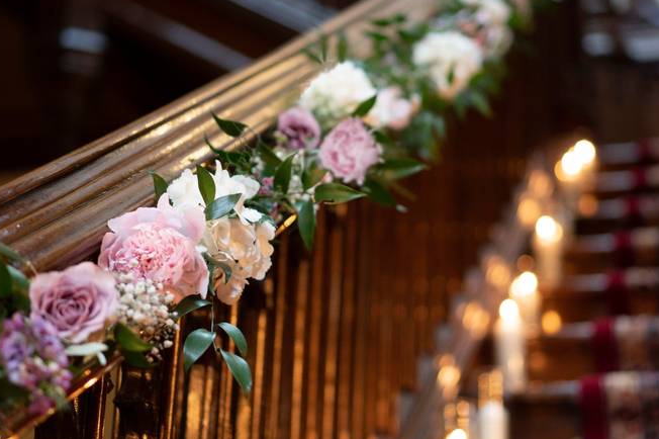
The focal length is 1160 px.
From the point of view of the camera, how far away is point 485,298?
2728 millimetres

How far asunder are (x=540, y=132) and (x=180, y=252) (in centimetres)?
269

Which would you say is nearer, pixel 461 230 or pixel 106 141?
pixel 106 141

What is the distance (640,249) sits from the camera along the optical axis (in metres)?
3.12

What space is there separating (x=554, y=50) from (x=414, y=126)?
1.94m

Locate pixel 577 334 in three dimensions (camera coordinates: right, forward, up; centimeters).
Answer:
(55, 257, -26)

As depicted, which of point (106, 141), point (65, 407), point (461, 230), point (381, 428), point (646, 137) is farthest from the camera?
point (646, 137)

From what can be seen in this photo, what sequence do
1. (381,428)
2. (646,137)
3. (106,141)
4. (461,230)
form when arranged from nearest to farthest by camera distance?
1. (106,141)
2. (381,428)
3. (461,230)
4. (646,137)

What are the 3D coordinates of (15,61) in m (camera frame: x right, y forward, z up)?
(-1.31, 4.88, 0.66)

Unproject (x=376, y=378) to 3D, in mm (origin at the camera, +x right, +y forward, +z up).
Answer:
(82, 2026, -278)

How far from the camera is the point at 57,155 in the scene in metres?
3.77

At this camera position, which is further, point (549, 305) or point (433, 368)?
point (549, 305)

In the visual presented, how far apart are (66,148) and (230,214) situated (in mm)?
2663

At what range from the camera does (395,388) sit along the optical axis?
83.8 inches

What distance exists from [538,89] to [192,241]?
2635 mm

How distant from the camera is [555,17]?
3.80 m

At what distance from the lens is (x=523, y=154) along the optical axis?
3.40 metres

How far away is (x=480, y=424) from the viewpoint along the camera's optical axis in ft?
7.08

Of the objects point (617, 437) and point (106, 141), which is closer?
point (106, 141)

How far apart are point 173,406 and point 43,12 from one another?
9.82 ft

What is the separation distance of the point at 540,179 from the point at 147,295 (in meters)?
2.59

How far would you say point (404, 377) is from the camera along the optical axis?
2.19m

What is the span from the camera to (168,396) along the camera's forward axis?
125 cm
